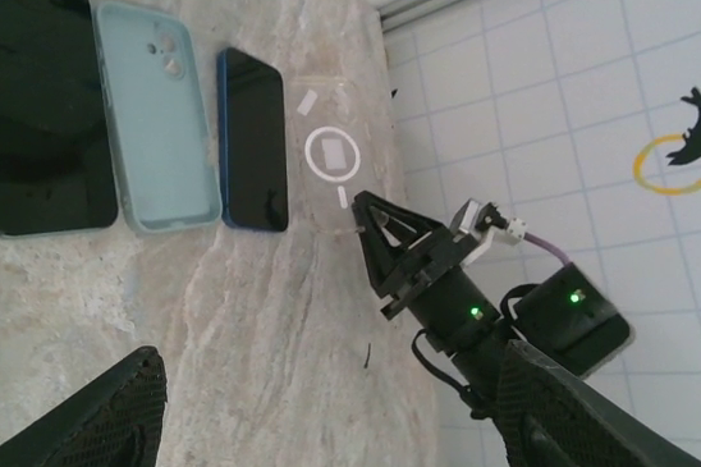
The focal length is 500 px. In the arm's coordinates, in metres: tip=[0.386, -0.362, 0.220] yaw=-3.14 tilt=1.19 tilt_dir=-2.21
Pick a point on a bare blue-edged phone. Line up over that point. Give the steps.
Bare blue-edged phone: pixel (253, 138)
Going straight down, the gripper lands: left of the picture
Offset right in the picture ≈ 0.181 m
Offset up in the picture ≈ 0.187 m
Picture right, in the arm's axes = (cos(yaw), sin(yaw)) = (cos(-3.14), sin(-3.14)) = (-1.000, -0.002)
Picture up, in the arm's axes = (-sin(yaw), cos(yaw)) = (0.002, -1.000)
Move = offset right * picture right + offset up * picture up = 0.181 * (-1.000, -0.002) + 0.187 * (0.002, -1.000) = (-0.181, -0.187) m
Target = tip + move = (0.386, -0.362) + (-0.181, -0.187) = (0.205, -0.549) m
Length of the move = sqrt((-0.181)^2 + (-0.187)^2) = 0.260 m
Lined up to begin with (within 0.02 m)? 0.260 >= 0.02, so no
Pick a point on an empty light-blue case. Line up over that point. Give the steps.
Empty light-blue case: pixel (160, 117)
Going straight down, the gripper lands: left of the picture
Offset right in the picture ≈ 0.099 m
Offset up in the picture ≈ 0.171 m
Picture right, in the arm's axes = (cos(yaw), sin(yaw)) = (cos(-3.14), sin(-3.14)) = (-1.000, -0.002)
Picture up, in the arm's axes = (-sin(yaw), cos(yaw)) = (0.002, -1.000)
Move = offset right * picture right + offset up * picture up = 0.099 * (-1.000, -0.002) + 0.171 * (0.002, -1.000) = (-0.099, -0.171) m
Target = tip + move = (0.386, -0.362) + (-0.099, -0.171) = (0.287, -0.533) m
Length of the move = sqrt((-0.099)^2 + (-0.171)^2) = 0.198 m
Lined up to begin with (within 0.02 m)? 0.198 >= 0.02, so no
